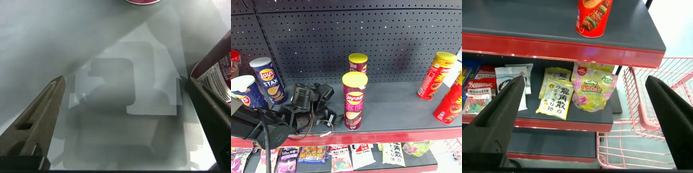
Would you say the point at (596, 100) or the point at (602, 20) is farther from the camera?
the point at (596, 100)
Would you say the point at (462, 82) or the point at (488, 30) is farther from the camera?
the point at (462, 82)
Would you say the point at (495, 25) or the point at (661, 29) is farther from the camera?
the point at (661, 29)
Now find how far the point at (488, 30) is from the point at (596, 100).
45.7 cm
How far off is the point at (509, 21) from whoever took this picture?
34.8 cm
